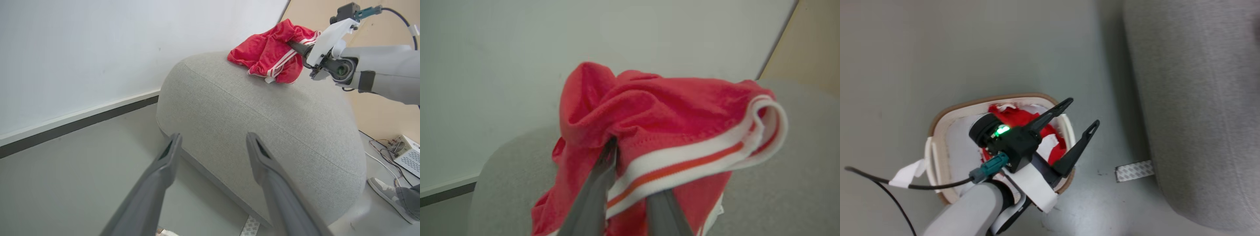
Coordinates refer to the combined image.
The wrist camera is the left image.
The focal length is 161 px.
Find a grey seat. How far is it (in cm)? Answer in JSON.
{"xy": [262, 111], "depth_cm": 35.2}
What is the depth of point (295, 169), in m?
0.322
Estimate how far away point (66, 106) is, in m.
0.474
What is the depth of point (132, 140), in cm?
58.5
